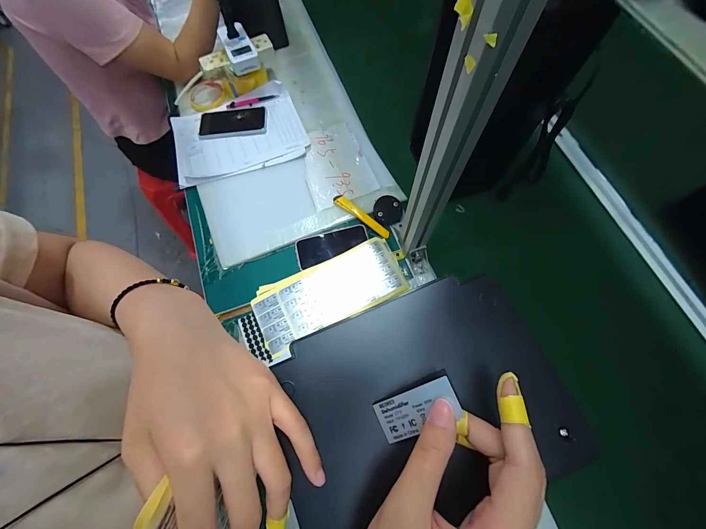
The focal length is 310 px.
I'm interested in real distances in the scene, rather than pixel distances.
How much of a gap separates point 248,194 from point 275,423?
0.575 meters

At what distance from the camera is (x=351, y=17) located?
1120 millimetres

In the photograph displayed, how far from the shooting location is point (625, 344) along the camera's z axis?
589 millimetres

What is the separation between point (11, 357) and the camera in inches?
6.90

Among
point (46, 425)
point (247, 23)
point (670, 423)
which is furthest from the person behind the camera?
point (247, 23)

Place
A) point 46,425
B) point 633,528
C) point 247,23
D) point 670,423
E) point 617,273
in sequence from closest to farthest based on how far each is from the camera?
point 46,425
point 633,528
point 670,423
point 617,273
point 247,23

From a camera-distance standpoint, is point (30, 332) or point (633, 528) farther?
point (633, 528)

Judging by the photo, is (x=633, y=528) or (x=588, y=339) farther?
(x=588, y=339)

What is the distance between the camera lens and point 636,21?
79.9 cm

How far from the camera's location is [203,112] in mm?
757

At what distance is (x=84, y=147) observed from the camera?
168.6cm

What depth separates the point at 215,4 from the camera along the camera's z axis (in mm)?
667

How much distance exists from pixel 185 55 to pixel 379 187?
0.558 metres

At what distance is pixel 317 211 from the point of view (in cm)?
65.3

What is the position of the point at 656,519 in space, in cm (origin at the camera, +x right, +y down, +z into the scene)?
(46.9, 39.5, 47.3)

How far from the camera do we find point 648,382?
55.6 cm

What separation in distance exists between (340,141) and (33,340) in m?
0.642

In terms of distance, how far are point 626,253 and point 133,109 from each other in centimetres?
121.9

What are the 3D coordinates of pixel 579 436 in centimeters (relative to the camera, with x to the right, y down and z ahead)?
(14.3, 10.9, 19.3)

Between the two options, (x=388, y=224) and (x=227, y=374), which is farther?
(x=388, y=224)

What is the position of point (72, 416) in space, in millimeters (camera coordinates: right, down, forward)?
(-179, 97, 195)

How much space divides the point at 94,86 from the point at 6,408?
3.000 feet

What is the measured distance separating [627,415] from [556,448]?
53.9 cm
